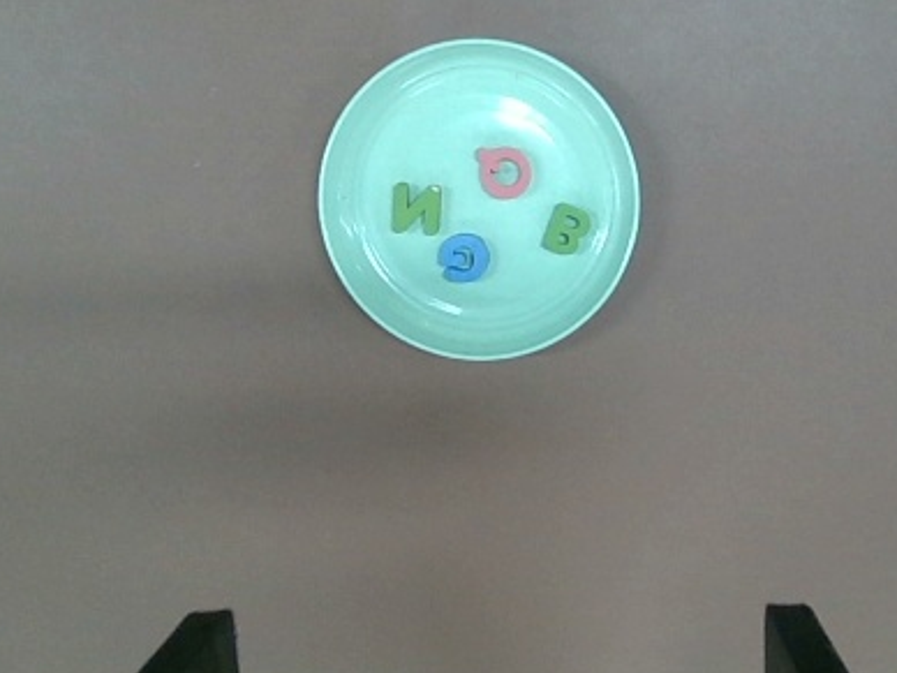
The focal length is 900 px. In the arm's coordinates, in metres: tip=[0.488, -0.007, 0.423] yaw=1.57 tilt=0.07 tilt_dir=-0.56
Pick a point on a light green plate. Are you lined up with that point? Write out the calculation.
Light green plate: at (479, 202)
Going straight down, the gripper lands at: (560, 278)
Error right in the image ≈ -0.050 m
Error up in the image ≈ 0.049 m
Image right, in the arm's axes = (cos(yaw), sin(yaw)) = (cos(1.57), sin(1.57)) = (0.001, 1.000)
Image up, in the arm's axes = (-sin(yaw), cos(yaw)) = (-1.000, 0.001)
Move = error right × image right + error up × image up = -0.050 × (0.001, 1.000) + 0.049 × (-1.000, 0.001) = (-0.049, -0.050) m
Goal = tip + move = (0.488, -0.007) + (-0.049, -0.050) = (0.439, -0.057) m
Distance to move = √((-0.049)² + (-0.050)²) = 0.070 m
Lined up (within 0.02 m)? 0.070 ≥ 0.02, so no
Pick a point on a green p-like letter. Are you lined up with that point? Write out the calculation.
Green p-like letter: at (424, 206)
Going straight down, the gripper lands at: (560, 278)
Error right in the image ≈ -0.086 m
Error up in the image ≈ 0.047 m
Image right, in the arm's axes = (cos(yaw), sin(yaw)) = (cos(1.57), sin(1.57)) = (0.001, 1.000)
Image up, in the arm's axes = (-sin(yaw), cos(yaw)) = (-1.000, 0.001)
Move = error right × image right + error up × image up = -0.086 × (0.001, 1.000) + 0.047 × (-1.000, 0.001) = (-0.047, -0.086) m
Goal = tip + move = (0.488, -0.007) + (-0.047, -0.086) = (0.441, -0.093) m
Distance to move = √((-0.047)² + (-0.086)²) = 0.098 m
Lined up (within 0.02 m)? 0.098 ≥ 0.02, so no
